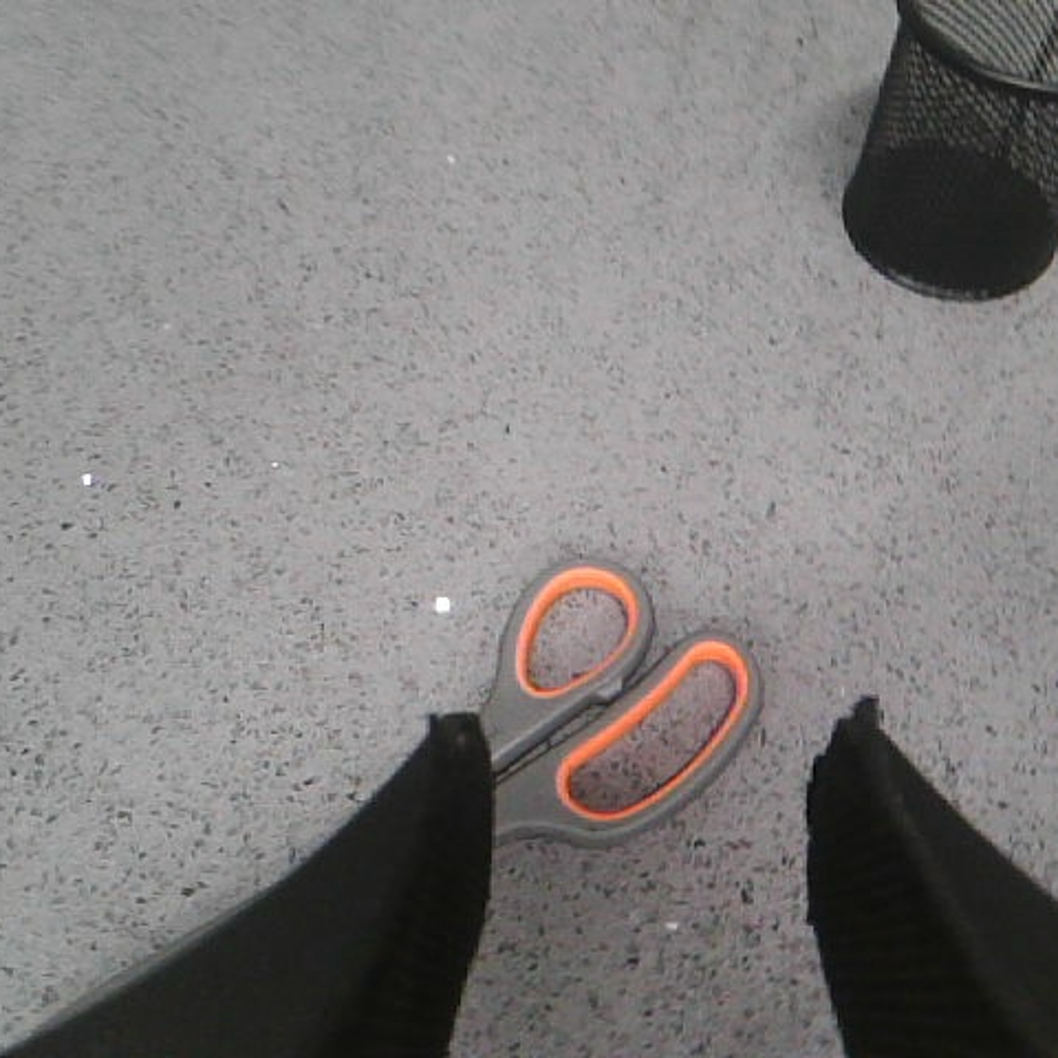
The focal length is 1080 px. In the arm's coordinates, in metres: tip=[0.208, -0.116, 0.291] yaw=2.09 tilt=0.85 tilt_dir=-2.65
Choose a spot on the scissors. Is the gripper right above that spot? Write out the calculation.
Scissors: pixel (549, 732)
Where the gripper would land: (609, 956)
Error right in the image ≈ -0.018 m
Error up in the image ≈ 0.054 m
Image right, in the arm's axes = (cos(yaw), sin(yaw)) = (cos(2.09), sin(2.09)) = (-0.496, 0.868)
Image up, in the arm's axes = (-sin(yaw), cos(yaw)) = (-0.868, -0.496)
Move = error right × image right + error up × image up = -0.018 × (-0.496, 0.868) + 0.054 × (-0.868, -0.496) = (-0.038, -0.042) m
Target = tip + move = (0.208, -0.116) + (-0.038, -0.042) = (0.170, -0.158) m
Distance to move = √((-0.038)² + (-0.042)²) = 0.057 m
Lined up (within 0.02 m)? 0.057 ≥ 0.02, so no
